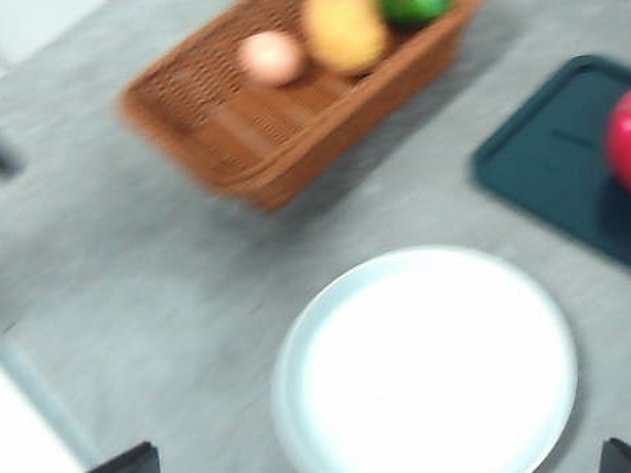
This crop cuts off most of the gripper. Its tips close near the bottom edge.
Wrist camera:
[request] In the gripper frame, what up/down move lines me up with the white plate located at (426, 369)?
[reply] down 4.0 inches
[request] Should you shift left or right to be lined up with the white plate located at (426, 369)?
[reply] right
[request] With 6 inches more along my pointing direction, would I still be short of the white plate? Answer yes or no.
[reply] yes
